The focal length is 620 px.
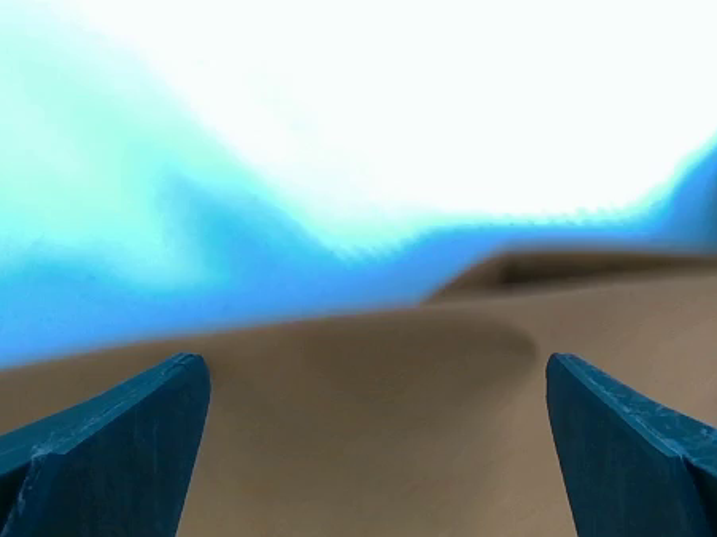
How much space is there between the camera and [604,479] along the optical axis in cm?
10.4

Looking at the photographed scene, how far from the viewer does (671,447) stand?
0.271ft

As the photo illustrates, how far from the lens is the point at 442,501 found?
206 millimetres

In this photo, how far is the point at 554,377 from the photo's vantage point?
14.1 centimetres

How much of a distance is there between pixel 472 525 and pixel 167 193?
14.8 cm

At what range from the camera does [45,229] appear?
187 mm

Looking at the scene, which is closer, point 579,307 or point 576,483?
point 576,483

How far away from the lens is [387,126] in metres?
0.193

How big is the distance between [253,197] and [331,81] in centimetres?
4.2

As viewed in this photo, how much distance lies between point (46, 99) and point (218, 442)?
0.361ft

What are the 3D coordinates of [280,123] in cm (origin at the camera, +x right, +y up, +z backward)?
(-2.3, 4.3, -18.9)

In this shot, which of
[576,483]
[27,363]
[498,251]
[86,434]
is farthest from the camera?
[498,251]

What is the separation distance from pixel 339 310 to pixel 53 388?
0.086 meters

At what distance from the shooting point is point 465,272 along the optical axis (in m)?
0.204

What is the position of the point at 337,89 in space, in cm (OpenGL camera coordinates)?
(-0.6, 5.3, -18.9)

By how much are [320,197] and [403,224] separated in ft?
0.090

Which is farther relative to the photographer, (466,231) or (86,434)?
(466,231)

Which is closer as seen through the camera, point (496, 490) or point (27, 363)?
point (27, 363)

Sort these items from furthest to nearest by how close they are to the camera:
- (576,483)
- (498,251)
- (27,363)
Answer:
(498,251), (27,363), (576,483)

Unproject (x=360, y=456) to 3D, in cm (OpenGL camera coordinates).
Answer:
(0.1, -6.1, -19.8)

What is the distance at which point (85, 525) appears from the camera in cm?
9.3

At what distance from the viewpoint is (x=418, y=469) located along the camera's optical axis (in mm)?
202

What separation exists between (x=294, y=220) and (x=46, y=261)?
7.4 centimetres
